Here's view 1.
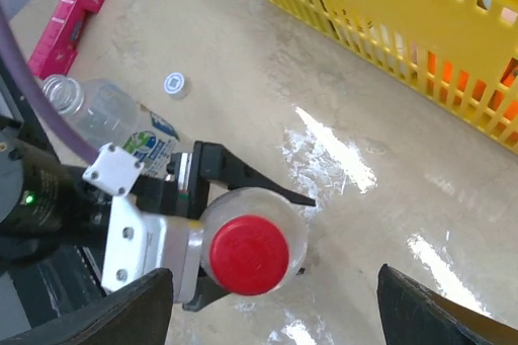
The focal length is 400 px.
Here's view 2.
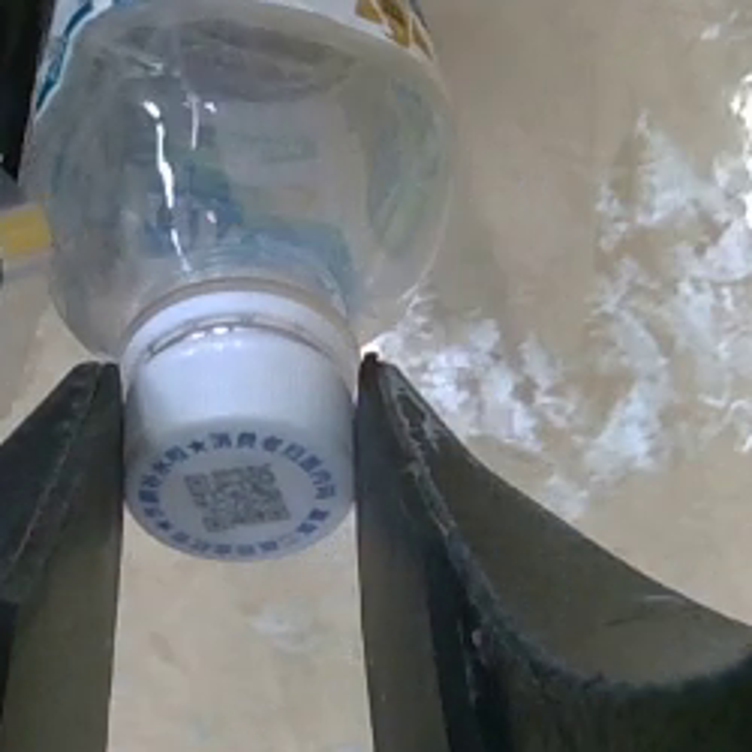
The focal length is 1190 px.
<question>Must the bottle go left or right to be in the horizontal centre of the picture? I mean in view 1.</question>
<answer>right</answer>
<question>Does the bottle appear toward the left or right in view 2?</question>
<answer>left</answer>
